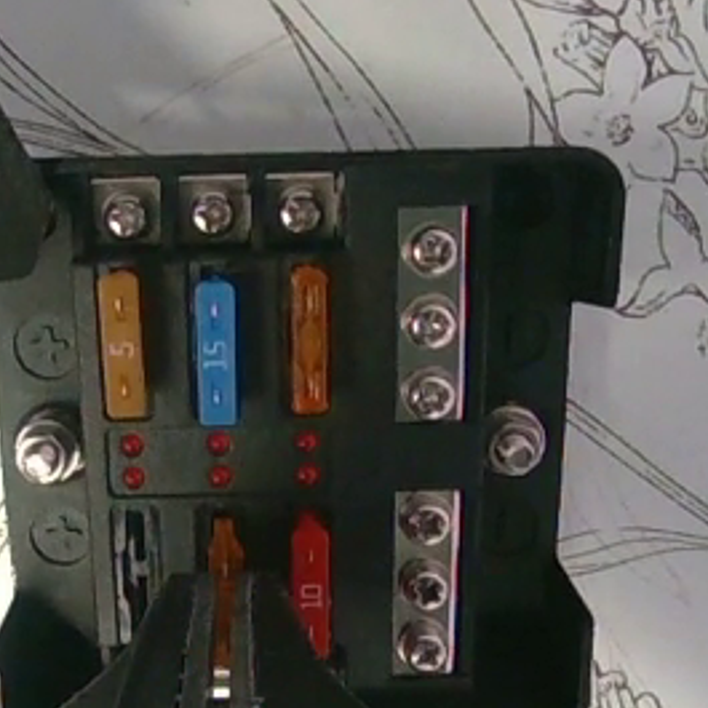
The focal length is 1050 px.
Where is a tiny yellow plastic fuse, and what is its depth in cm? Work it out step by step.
Pixel: (121, 292)
Edge pixels: (115, 270), (127, 417)
Apparent size = √((127 - 115)² + (417 - 270)²) = 147 px
True size ≈ 2.0 cm
Depth = focal length × true size / apparent size = 1050 × 2.0 / 147 = 14.3 cm
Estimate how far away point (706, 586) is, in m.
0.183
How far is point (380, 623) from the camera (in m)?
0.156
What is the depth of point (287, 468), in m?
0.151
